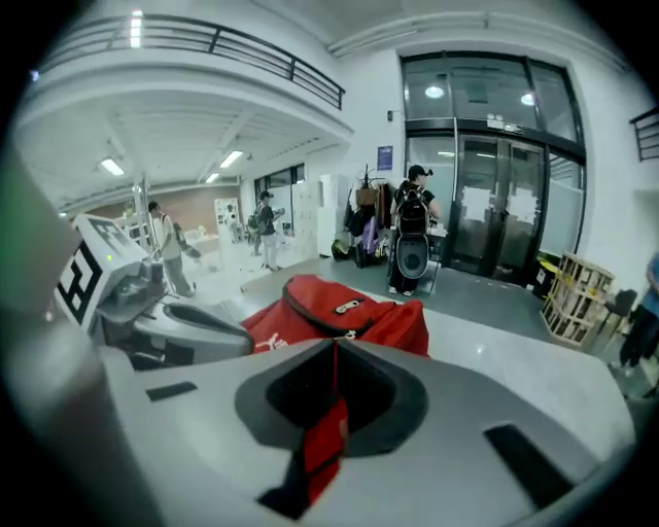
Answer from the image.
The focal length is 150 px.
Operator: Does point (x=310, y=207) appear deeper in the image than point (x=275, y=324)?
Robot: yes
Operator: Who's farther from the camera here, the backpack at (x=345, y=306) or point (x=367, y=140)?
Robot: Point (x=367, y=140) lies farther out.
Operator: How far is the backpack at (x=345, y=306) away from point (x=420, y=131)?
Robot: roughly 3.50 m
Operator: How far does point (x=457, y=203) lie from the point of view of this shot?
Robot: Depth: 2.22 m.
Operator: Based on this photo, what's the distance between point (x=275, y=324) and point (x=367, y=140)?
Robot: ~3.43 m
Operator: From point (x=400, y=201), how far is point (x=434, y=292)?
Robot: ~1.32 m
